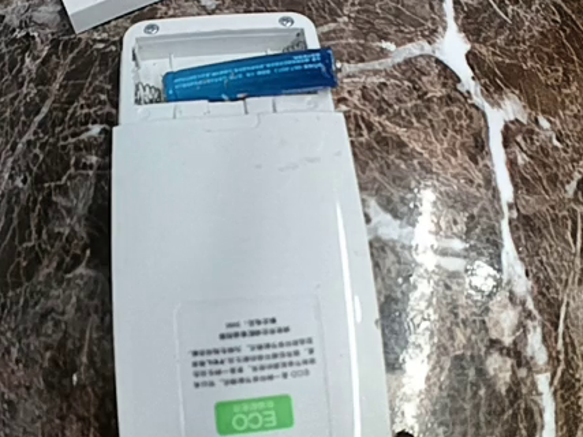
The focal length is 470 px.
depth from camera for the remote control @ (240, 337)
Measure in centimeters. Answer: 8.9 cm
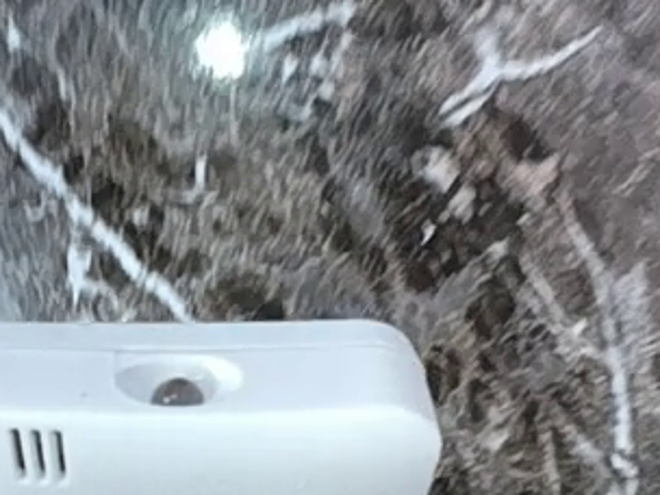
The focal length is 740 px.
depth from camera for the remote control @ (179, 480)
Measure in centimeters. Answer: 7.5 cm
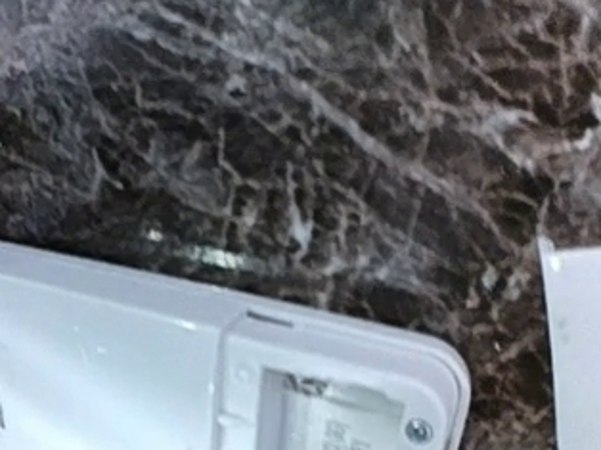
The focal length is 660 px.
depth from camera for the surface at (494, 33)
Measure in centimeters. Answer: 8.5 cm
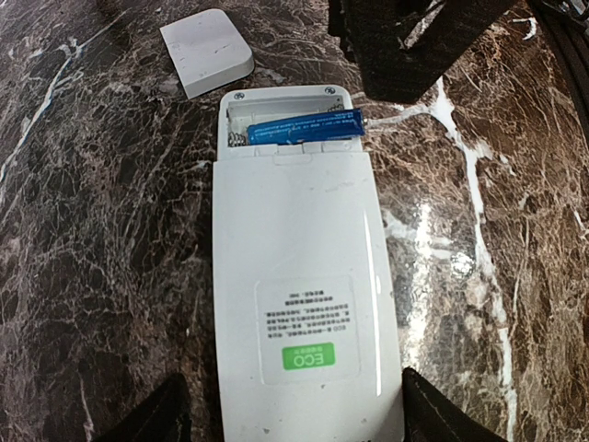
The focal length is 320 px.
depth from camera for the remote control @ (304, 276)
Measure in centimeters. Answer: 9.1 cm
